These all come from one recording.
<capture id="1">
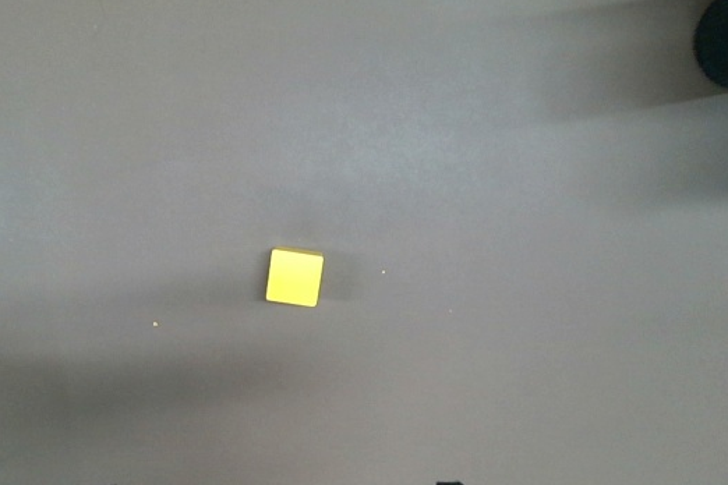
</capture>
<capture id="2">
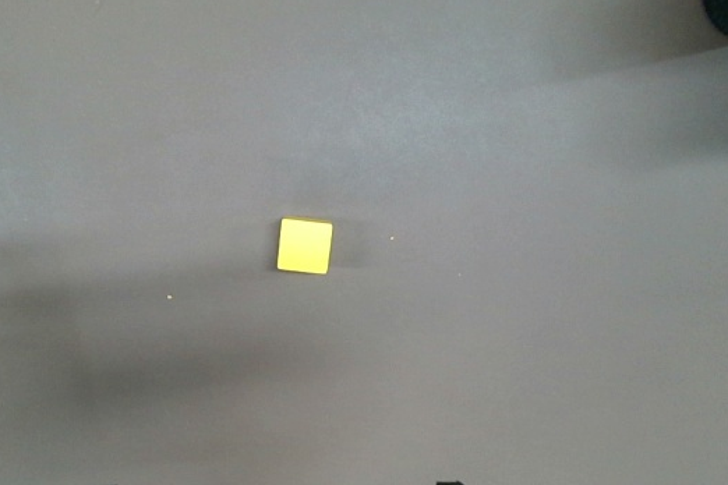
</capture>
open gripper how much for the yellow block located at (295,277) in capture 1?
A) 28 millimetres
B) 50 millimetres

B

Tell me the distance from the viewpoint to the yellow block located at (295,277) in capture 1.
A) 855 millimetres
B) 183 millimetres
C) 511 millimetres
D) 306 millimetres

C

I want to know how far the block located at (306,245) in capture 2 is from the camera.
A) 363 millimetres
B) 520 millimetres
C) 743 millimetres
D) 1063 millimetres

B

